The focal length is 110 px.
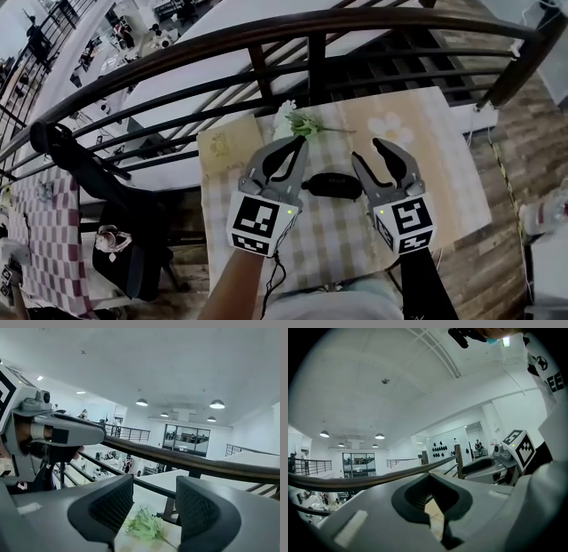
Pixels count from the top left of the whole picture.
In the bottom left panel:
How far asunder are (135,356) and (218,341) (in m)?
2.351

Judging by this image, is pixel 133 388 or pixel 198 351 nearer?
pixel 198 351

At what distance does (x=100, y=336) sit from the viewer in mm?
2223

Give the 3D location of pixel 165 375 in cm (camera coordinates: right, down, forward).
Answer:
(85.1, -226.1, 341.5)

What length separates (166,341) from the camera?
2.067 meters

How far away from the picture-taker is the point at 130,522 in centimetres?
35.6

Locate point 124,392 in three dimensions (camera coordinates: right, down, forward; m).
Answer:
(-0.824, -2.295, 5.142)

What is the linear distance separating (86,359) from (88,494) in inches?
178.23

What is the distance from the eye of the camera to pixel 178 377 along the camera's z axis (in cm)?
332.8

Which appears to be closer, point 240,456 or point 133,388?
point 240,456

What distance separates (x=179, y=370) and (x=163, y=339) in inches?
47.79

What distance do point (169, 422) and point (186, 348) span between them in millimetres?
4407

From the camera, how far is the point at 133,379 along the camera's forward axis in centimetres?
406.9

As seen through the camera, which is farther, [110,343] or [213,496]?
[110,343]

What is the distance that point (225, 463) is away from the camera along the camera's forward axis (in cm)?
41.1

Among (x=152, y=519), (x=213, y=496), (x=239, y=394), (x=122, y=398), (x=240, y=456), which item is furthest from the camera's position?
(x=122, y=398)

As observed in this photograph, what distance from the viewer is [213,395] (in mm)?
3723

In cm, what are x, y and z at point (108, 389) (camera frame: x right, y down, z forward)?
(-160.1, -237.1, 498.2)

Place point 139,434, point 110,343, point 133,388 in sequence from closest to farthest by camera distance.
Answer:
point 110,343 → point 133,388 → point 139,434

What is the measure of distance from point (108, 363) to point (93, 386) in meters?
1.790

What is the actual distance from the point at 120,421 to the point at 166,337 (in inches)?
185.14

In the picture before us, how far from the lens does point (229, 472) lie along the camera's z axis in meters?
0.392

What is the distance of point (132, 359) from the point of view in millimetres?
2971
